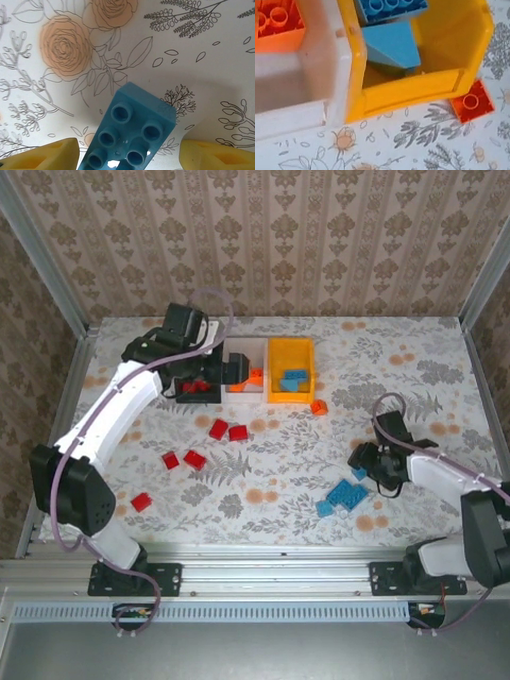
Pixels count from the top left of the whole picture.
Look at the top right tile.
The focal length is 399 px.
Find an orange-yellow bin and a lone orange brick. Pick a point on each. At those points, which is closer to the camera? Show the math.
Orange-yellow bin: at (403, 90), depth: about 30.8 cm
Lone orange brick: at (471, 99), depth: about 35.6 cm
Comparison: 30.8 < 35.6
Closer: orange-yellow bin
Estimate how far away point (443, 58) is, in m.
0.346
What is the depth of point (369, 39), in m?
0.313
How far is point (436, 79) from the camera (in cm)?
31.8
